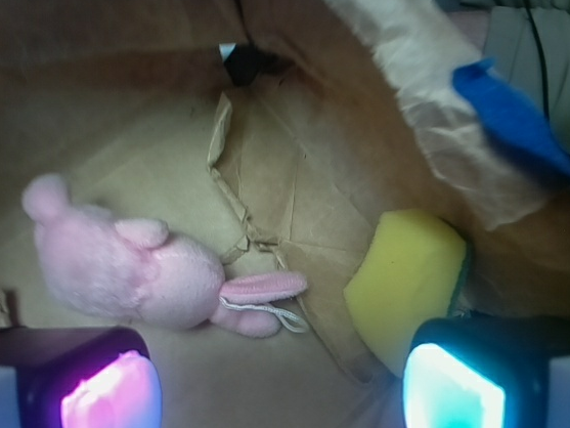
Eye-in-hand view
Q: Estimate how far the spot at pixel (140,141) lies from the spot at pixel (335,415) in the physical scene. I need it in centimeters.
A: 15 cm
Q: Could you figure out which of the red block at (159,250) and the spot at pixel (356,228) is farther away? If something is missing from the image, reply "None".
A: None
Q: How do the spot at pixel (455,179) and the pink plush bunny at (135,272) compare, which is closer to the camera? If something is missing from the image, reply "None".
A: the spot at pixel (455,179)
